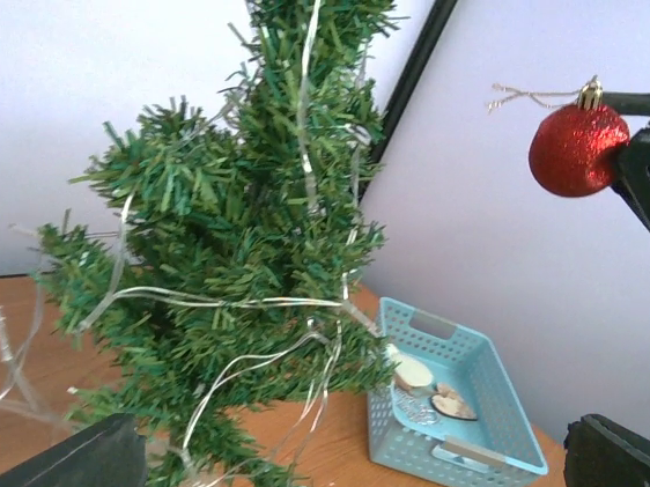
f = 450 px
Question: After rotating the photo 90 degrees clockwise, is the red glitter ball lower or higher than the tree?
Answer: Lower

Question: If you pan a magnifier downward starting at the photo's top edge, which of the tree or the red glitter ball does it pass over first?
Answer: The red glitter ball

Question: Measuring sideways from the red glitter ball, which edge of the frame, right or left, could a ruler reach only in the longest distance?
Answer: Left

